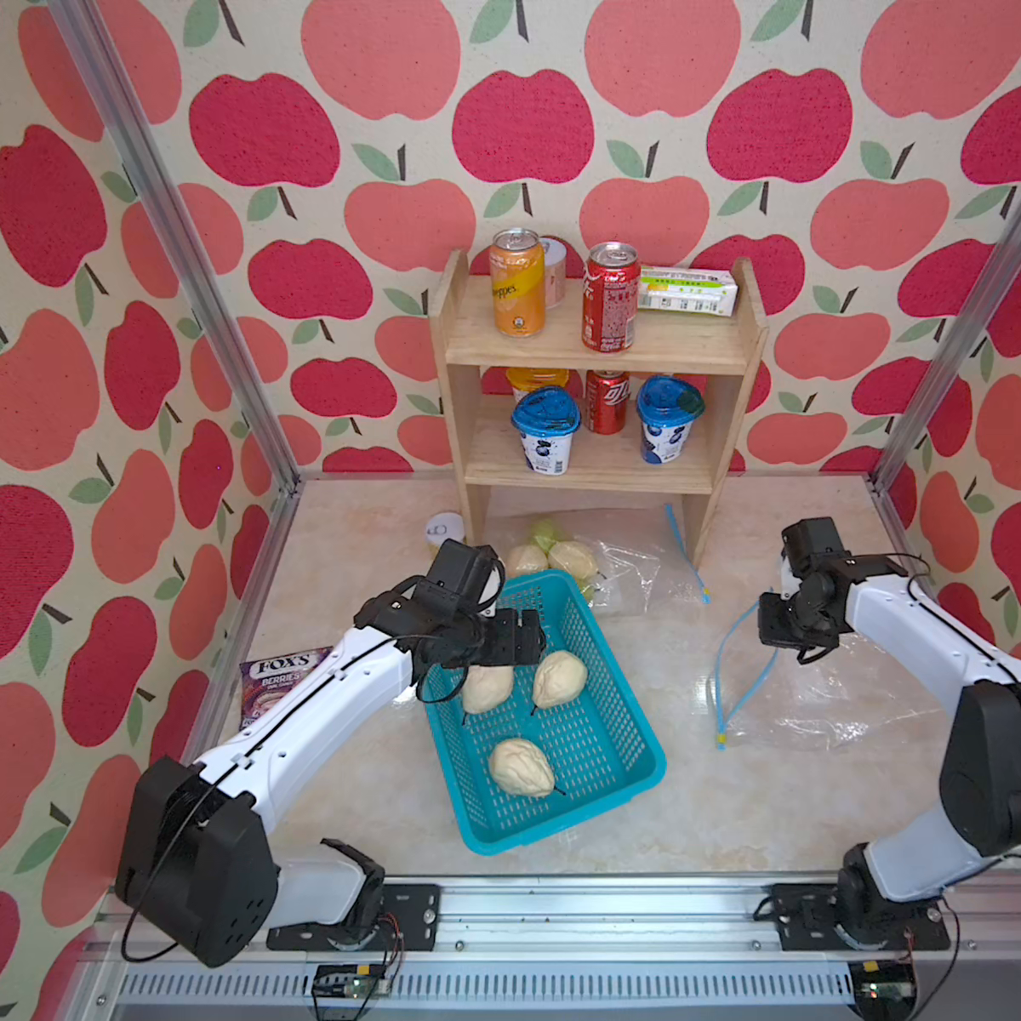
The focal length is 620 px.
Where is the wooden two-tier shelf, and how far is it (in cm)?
(609, 465), 95.5 cm
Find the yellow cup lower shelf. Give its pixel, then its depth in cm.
(521, 381), 93.2 cm
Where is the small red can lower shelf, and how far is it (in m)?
(605, 394), 0.921 m
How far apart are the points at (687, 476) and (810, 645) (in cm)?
29.7
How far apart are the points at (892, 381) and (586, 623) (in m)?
0.704
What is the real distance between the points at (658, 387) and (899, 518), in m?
0.649
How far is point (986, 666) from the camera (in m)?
0.500
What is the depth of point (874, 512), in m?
1.183
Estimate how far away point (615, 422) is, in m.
0.979
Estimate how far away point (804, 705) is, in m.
0.937
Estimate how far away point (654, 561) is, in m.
1.006
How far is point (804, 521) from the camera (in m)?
0.754
